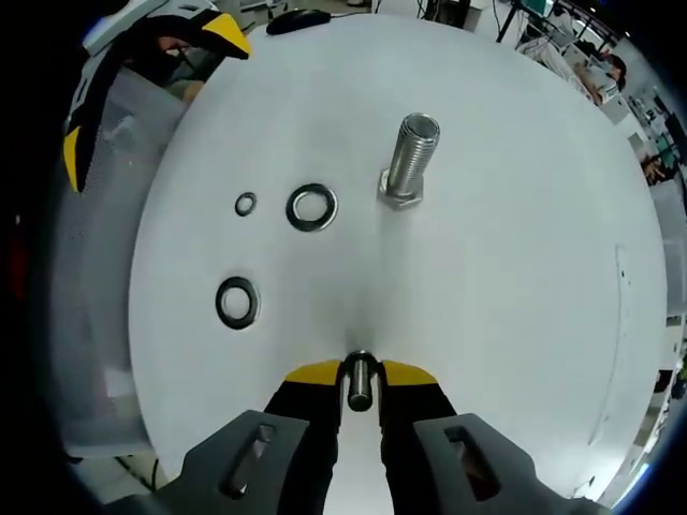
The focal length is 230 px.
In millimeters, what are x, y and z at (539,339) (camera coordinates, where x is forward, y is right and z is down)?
(128, 150, 61)

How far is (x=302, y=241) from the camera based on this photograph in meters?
0.145

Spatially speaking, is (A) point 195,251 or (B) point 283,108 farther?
(B) point 283,108

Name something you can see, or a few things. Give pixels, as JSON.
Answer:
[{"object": "small bolt", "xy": [360, 384]}]

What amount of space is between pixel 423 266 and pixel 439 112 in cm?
14.7

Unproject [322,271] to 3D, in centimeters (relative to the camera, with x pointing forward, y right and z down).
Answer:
(14.1, -1.8, 0.6)

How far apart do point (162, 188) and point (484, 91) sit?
0.366 m

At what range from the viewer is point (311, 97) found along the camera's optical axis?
0.171 metres

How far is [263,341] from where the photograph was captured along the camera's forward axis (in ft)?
0.441

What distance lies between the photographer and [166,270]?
145mm

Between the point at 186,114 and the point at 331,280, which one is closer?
the point at 331,280

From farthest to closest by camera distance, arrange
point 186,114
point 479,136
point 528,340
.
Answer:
point 186,114, point 479,136, point 528,340

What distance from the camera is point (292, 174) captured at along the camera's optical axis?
155 mm

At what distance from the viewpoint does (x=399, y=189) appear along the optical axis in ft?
0.431

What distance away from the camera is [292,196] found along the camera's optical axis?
0.492 ft

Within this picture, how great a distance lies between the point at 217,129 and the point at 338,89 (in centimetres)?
12.6

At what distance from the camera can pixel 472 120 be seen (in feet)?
0.536

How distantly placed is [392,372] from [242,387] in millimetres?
109
